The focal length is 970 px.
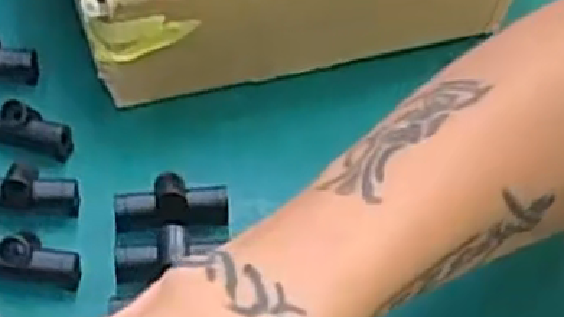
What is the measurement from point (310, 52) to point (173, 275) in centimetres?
23.1

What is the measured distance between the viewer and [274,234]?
280 mm

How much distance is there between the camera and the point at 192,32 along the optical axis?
440 millimetres

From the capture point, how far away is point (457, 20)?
0.493 m

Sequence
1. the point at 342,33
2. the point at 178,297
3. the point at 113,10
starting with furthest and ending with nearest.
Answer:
the point at 342,33 > the point at 113,10 > the point at 178,297

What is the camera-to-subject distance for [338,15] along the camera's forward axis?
46.2 centimetres

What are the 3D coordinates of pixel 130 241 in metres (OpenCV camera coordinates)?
(-0.065, 0.035, 0.412)

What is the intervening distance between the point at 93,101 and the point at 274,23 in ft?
0.312

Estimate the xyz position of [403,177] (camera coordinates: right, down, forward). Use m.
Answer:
(0.036, 0.006, 0.294)

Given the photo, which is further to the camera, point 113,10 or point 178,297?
point 113,10

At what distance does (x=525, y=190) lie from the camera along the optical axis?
31.7 cm

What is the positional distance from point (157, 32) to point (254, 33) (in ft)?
0.153

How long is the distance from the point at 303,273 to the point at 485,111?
92 mm

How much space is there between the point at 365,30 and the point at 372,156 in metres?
0.182

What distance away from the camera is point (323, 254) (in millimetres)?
270

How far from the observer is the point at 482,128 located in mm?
315

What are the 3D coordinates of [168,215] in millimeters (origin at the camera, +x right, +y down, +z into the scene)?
(-49, 24, 417)

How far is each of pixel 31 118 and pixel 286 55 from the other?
125 mm

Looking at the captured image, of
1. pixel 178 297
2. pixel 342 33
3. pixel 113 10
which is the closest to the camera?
pixel 178 297

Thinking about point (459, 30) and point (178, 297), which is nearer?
point (178, 297)

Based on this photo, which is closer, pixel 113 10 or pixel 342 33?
pixel 113 10

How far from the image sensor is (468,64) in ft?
1.132

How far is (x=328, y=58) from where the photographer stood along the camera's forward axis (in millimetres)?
484
